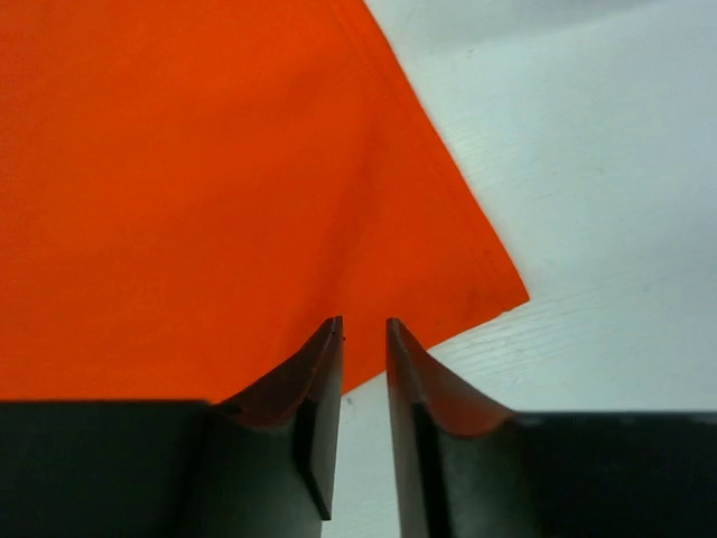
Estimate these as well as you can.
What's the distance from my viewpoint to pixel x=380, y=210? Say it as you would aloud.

Twenty-five centimetres.

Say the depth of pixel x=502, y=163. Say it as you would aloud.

Twenty-four centimetres.

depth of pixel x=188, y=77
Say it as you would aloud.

Twenty-five centimetres.

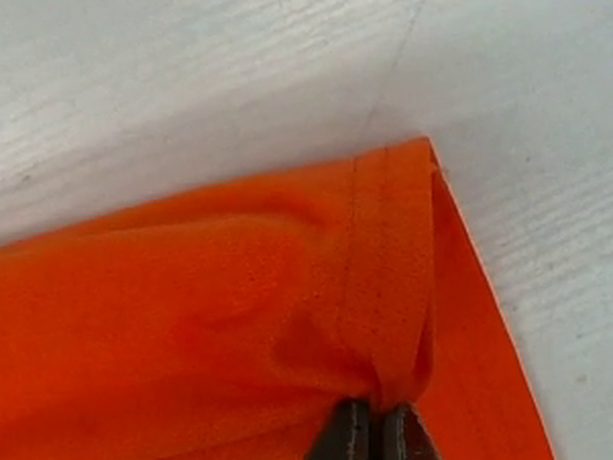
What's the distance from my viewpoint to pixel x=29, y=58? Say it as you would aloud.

Twenty centimetres.

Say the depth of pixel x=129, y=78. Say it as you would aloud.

Twenty centimetres.

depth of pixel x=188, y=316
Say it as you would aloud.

Eighteen centimetres.

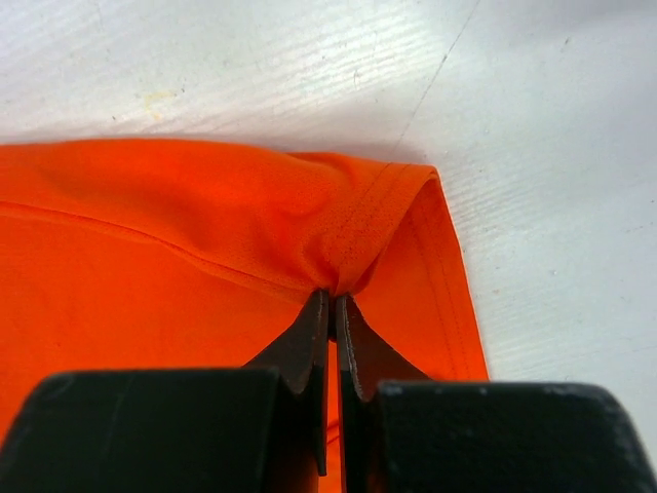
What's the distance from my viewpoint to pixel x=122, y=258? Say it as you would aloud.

Twenty centimetres.

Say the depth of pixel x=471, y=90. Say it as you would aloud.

Seventeen centimetres.

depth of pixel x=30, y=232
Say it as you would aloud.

Twenty centimetres.

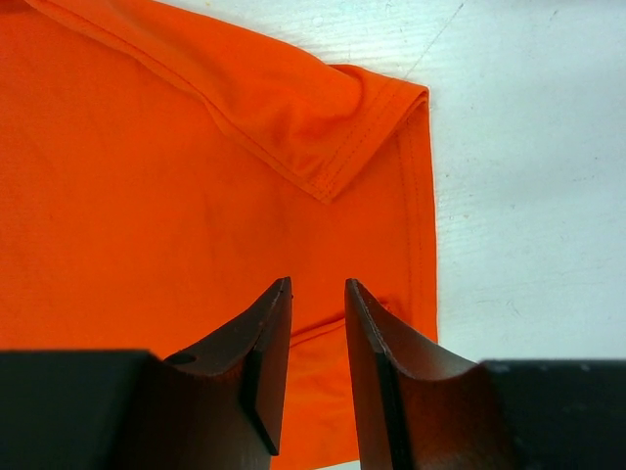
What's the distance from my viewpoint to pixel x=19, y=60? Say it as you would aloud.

Twenty centimetres.

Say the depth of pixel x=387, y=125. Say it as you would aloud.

Eighteen centimetres.

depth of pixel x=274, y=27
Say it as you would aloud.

Nineteen centimetres.

